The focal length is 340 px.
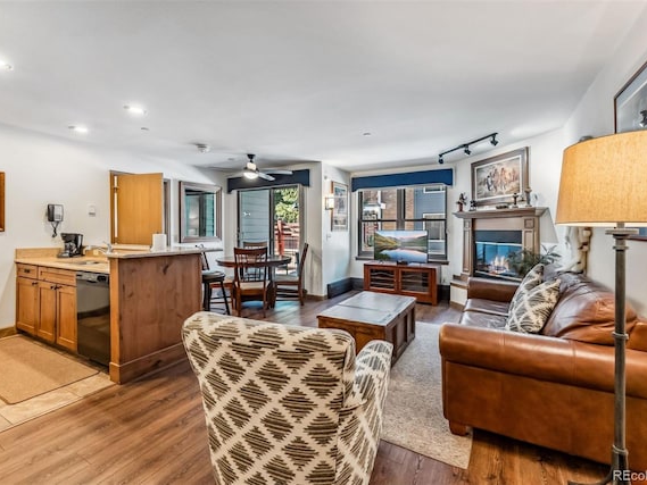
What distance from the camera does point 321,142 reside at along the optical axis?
450cm

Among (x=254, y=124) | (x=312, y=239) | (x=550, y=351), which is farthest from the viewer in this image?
(x=312, y=239)

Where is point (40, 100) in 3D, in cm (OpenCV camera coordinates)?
(-256, -128, 305)

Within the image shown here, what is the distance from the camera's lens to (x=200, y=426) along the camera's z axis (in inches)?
85.0

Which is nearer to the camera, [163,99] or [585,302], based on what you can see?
[585,302]

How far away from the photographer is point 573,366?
5.47ft

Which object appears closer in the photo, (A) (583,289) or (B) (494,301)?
(A) (583,289)

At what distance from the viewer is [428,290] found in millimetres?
5549

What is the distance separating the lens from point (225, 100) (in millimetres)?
3073

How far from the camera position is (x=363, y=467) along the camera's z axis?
4.79 ft

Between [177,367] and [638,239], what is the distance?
11.4 feet

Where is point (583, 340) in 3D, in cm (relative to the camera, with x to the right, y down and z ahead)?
(134, 50, 174)

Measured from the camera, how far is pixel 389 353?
174cm

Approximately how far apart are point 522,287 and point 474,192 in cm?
290

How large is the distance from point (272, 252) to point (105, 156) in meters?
3.03

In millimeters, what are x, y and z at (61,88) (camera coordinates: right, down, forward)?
(-2166, -1281, 2794)

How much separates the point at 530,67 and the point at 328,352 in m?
2.65

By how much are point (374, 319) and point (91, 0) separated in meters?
2.78

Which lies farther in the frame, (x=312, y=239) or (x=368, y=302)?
(x=312, y=239)

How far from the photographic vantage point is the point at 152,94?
2931mm

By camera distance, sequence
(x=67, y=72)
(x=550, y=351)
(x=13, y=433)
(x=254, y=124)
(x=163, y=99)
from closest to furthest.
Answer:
(x=550, y=351), (x=13, y=433), (x=67, y=72), (x=163, y=99), (x=254, y=124)

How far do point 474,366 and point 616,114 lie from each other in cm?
194

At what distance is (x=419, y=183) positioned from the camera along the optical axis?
6.03 m
